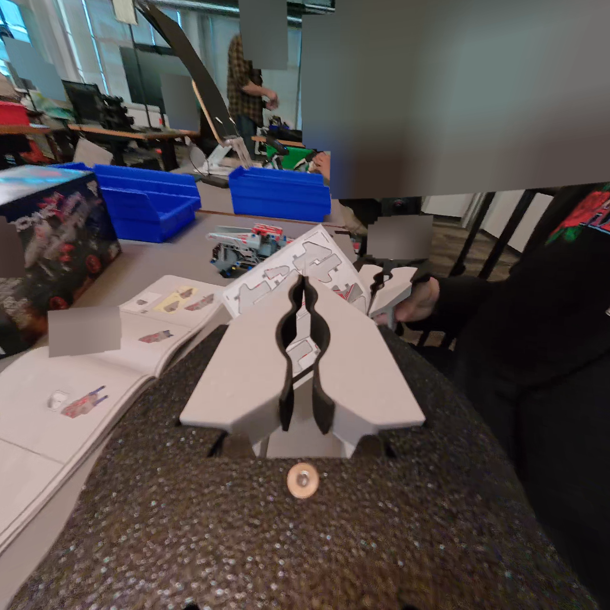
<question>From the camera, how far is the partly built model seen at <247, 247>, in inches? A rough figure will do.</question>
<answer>approx. 17 inches</answer>
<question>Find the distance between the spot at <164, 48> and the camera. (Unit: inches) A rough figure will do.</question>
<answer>approx. 194 inches</answer>
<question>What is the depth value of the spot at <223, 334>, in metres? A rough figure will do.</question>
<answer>approx. 0.09 metres</answer>
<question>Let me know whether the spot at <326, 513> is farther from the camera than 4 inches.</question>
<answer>no</answer>
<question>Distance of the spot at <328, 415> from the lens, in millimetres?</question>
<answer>approx. 72 millimetres</answer>
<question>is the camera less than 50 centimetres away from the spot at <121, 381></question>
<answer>yes</answer>
